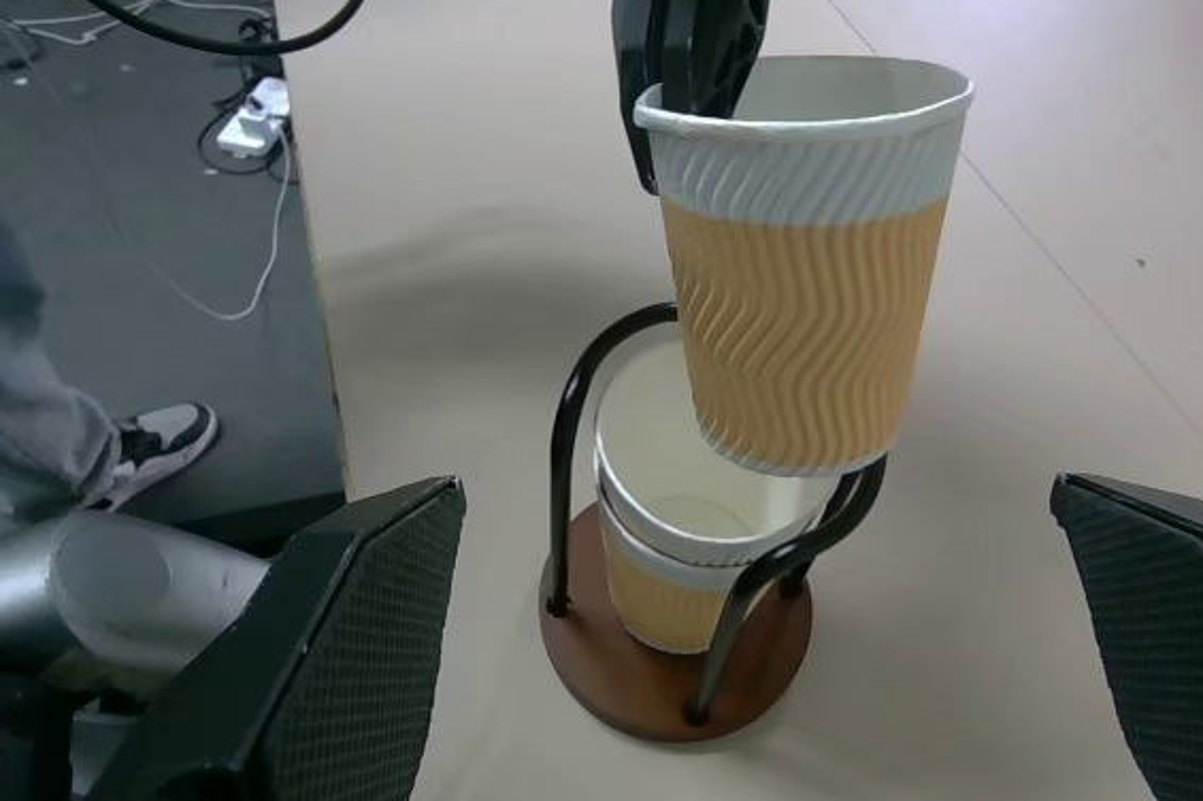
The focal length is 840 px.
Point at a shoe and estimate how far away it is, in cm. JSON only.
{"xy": [162, 442], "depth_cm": 116.2}
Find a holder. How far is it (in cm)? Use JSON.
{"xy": [650, 693], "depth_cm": 30.0}
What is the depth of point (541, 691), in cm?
30.5
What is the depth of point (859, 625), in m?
0.335
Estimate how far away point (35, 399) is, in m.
0.951
